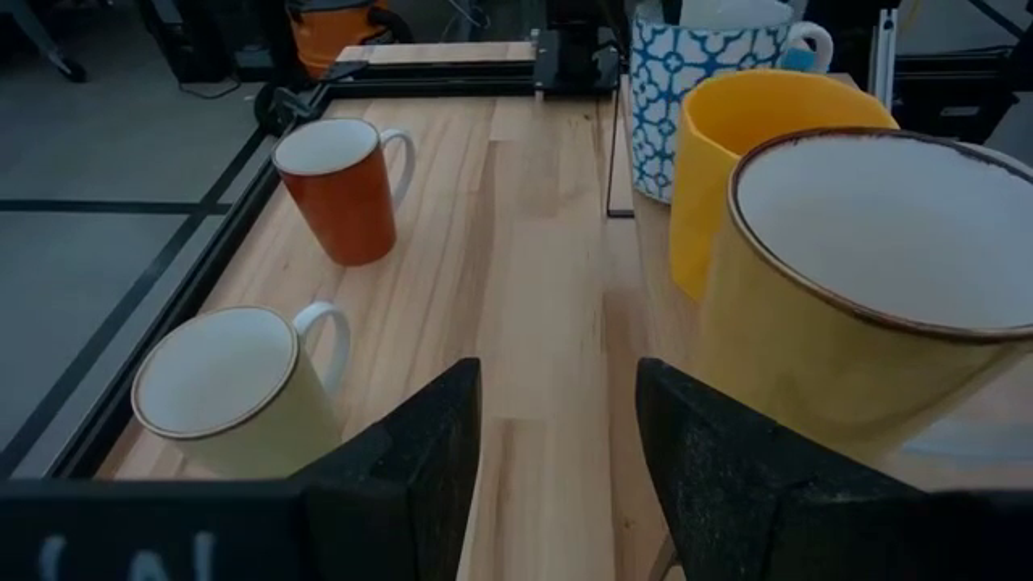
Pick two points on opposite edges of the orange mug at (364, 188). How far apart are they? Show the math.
Physical span ≈ 13.3 cm
Opposite edges: (324, 120), (395, 242)
Span in pixels = √((395 − 324)² + (242 − 120)²) = 141 px
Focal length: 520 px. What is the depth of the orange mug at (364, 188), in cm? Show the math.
Distance = focal length × physical span / span in pixels = 520 × 13.3 / 141 = 49.0 cm
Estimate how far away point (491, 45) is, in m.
0.85
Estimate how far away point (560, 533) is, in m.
0.35
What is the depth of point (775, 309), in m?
0.14
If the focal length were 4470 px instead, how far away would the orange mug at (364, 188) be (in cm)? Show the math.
Distance = focal length × physical span / span in pixels = 4470 × 13.3 / 141 = 421.6 cm
